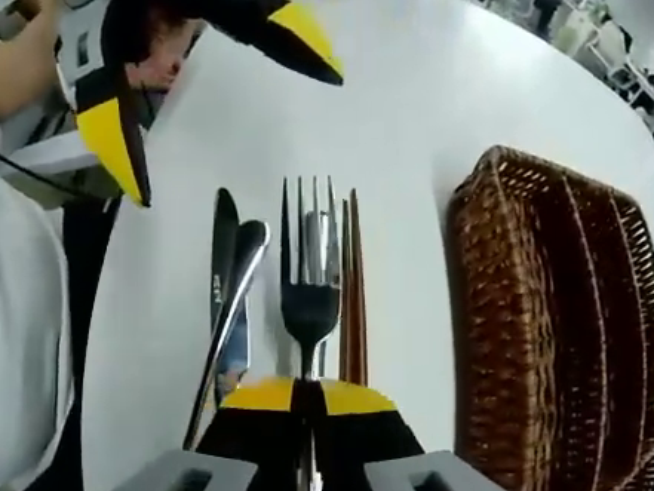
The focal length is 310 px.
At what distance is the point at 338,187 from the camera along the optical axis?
19.5 centimetres

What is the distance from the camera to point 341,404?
87 mm

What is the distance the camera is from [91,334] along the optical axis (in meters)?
0.129

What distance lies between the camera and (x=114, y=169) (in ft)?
0.319

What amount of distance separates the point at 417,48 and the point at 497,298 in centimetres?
29.5

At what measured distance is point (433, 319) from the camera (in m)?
0.171

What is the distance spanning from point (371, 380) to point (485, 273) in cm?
8.4

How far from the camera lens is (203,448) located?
6.2 cm

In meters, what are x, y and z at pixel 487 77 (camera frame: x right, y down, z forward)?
(0.198, -0.201, 0.307)

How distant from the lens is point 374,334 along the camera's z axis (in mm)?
162

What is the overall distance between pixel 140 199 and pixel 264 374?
0.325 ft

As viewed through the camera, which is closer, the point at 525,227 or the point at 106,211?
the point at 525,227

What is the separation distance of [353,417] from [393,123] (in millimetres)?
213

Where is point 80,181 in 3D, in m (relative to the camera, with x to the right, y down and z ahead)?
(-0.313, -0.084, 0.308)

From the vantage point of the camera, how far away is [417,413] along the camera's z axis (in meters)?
0.148

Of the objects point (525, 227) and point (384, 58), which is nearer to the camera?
point (525, 227)

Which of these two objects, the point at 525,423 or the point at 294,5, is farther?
the point at 294,5

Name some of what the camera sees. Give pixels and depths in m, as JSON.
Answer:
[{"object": "basket", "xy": [496, 343], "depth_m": 0.140}, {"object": "fork", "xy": [309, 285], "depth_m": 0.143}]
